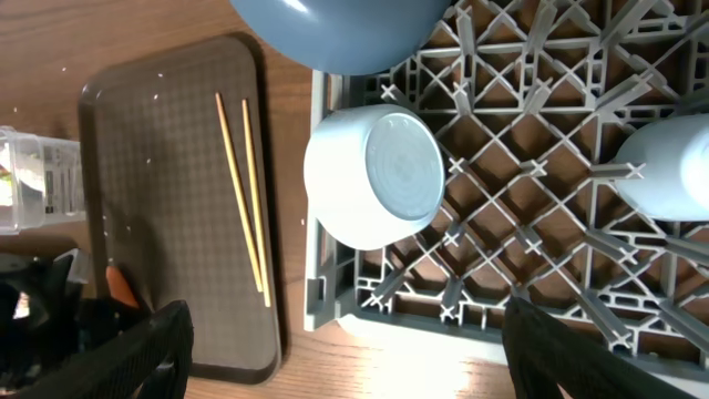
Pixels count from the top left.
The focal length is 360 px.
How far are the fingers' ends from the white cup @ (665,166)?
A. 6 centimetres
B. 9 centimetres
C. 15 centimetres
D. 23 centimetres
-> D
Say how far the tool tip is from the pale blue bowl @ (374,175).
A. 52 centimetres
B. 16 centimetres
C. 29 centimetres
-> B
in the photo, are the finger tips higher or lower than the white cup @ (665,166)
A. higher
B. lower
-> B
